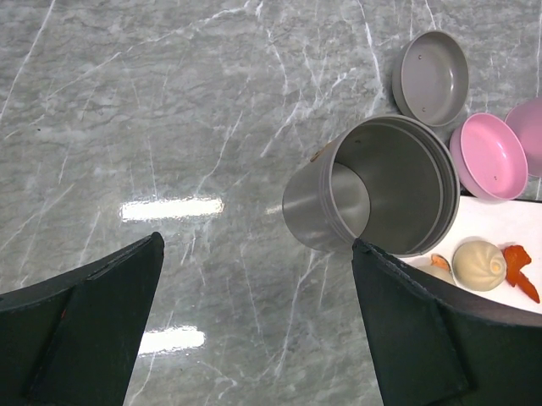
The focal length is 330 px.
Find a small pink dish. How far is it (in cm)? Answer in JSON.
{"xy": [489, 158], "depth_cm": 42.6}
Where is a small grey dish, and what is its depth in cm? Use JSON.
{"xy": [432, 76], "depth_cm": 42.4}
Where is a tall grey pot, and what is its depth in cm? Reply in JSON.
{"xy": [373, 190], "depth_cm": 37.8}
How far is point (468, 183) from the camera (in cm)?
38.4
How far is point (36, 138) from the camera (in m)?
0.347
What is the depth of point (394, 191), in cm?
33.1
